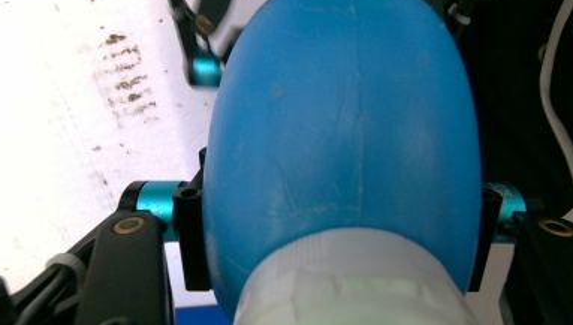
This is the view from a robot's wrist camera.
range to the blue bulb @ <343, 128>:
6.5 centimeters
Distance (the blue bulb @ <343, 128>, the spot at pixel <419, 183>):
1.9 centimeters
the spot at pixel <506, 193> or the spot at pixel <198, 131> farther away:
the spot at pixel <198, 131>
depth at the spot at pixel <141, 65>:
25.5 centimeters
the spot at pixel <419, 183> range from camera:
6.5 centimeters
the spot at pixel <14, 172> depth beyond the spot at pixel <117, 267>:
23.9 centimeters
